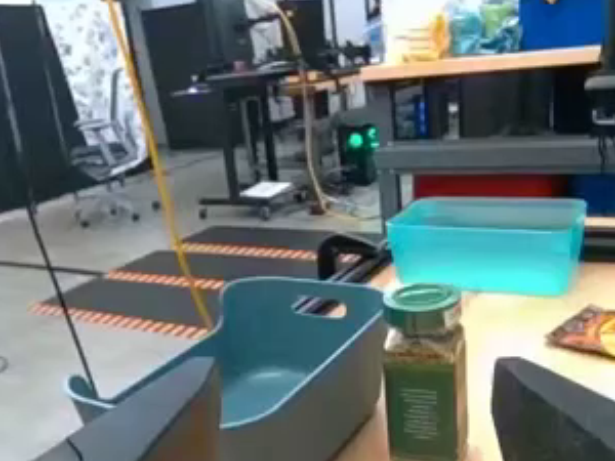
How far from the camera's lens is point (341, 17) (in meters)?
5.795

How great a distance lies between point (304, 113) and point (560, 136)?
9.598 ft

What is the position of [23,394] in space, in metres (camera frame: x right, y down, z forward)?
(-1.090, 0.630, 2.478)

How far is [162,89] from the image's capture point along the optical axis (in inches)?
247.37

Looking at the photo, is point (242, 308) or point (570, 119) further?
point (570, 119)

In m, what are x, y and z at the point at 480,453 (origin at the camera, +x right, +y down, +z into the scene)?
(0.107, 0.138, 0.403)

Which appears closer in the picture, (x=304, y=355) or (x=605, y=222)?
(x=304, y=355)

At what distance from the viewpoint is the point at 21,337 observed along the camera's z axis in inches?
120.21

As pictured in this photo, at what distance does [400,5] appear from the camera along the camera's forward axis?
248.6cm

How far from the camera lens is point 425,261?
0.681 meters

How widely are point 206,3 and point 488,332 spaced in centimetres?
490.3

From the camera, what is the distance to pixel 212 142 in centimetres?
658.7

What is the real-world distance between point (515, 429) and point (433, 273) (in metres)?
0.590

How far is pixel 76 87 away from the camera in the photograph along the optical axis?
20.247ft

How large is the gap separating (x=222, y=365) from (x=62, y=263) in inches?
155.99

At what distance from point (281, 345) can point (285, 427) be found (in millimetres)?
183

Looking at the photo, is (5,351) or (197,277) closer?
(5,351)

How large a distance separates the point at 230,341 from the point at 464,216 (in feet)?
1.206

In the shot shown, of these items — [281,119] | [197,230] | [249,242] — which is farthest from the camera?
[281,119]

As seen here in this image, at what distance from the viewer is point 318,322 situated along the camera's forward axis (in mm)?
501

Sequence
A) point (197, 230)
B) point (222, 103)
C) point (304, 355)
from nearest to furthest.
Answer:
point (304, 355) → point (197, 230) → point (222, 103)

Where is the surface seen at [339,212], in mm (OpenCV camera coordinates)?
(216, -119, 4608)

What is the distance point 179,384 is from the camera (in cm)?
9.2
